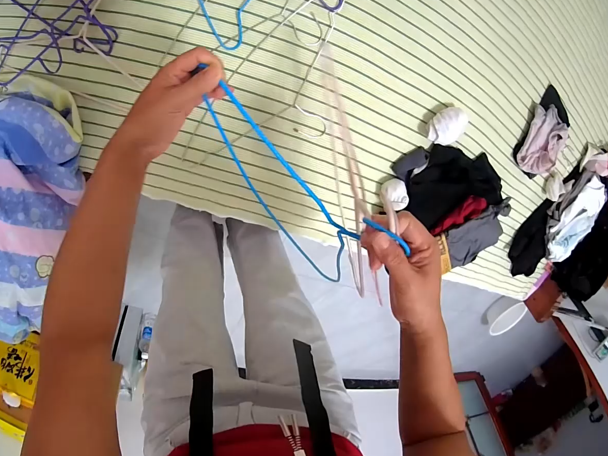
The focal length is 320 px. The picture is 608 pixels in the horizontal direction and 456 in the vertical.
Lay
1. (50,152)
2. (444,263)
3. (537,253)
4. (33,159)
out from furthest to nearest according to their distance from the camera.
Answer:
(537,253) > (444,263) > (33,159) > (50,152)

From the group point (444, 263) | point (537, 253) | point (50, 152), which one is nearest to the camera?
point (50, 152)

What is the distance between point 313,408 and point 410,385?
0.123m

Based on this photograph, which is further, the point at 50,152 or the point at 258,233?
the point at 258,233

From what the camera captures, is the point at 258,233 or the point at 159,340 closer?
the point at 159,340

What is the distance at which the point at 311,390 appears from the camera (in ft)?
1.231

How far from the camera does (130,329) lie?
112.0 cm

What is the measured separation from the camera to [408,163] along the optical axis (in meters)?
0.656

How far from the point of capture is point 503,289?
1.097 metres

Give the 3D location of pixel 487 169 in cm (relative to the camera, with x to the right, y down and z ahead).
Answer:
(46.1, -14.1, 68.7)

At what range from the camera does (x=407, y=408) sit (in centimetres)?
34.7

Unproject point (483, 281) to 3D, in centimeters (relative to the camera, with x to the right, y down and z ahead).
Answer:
(64.5, 19.5, 100.0)

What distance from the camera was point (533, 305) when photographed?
43.93 inches

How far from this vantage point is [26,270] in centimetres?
51.1

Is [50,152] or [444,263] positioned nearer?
[50,152]

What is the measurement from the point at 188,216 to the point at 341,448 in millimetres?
640

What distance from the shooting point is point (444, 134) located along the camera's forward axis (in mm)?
584

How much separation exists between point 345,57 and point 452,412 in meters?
0.589

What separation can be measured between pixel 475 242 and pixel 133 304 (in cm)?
132.8

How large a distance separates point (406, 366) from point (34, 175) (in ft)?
2.594

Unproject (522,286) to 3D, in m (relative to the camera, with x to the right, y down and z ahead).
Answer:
(0.934, 0.252, 1.103)

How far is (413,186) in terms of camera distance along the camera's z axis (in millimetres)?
675

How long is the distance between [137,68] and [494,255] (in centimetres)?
111.0
